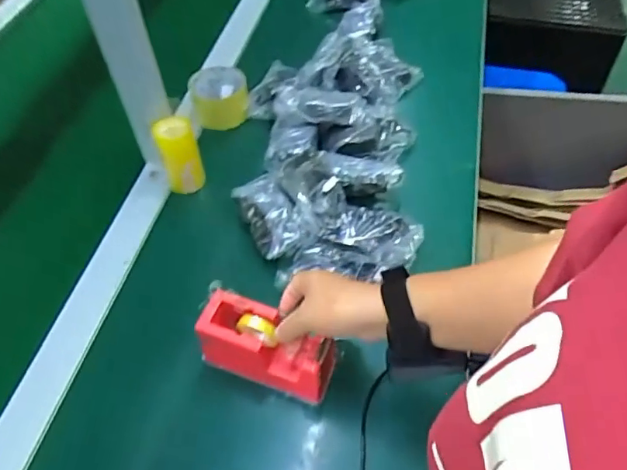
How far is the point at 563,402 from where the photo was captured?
195mm

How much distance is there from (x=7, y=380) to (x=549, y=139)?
128.3cm

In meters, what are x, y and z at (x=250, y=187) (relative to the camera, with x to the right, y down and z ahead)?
(-0.080, -0.060, 0.662)

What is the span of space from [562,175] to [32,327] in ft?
3.966

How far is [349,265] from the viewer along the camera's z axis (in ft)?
1.902

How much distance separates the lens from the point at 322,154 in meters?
0.684

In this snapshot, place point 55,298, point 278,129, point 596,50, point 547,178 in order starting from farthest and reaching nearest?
point 596,50
point 55,298
point 547,178
point 278,129

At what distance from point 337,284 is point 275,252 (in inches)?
6.68

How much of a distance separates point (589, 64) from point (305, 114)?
1.202 metres

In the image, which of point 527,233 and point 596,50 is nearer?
point 527,233

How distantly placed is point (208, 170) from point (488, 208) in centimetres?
54.7

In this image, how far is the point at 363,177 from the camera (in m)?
0.662

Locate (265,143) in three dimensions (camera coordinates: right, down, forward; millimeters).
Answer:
(-74, -140, 801)

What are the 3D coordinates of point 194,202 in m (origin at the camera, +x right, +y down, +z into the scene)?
(-0.171, -0.046, 0.752)

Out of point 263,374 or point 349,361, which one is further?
point 349,361

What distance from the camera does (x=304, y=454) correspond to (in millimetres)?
494

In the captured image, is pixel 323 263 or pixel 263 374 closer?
pixel 263 374

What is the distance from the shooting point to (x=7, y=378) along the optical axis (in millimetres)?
1204

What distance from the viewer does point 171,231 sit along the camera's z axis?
73.7 cm

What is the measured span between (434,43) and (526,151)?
39.1 cm

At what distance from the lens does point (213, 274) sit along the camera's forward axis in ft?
2.511

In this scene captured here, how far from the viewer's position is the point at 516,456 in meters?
0.205

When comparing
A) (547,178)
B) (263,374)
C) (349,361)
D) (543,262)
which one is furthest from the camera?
(547,178)
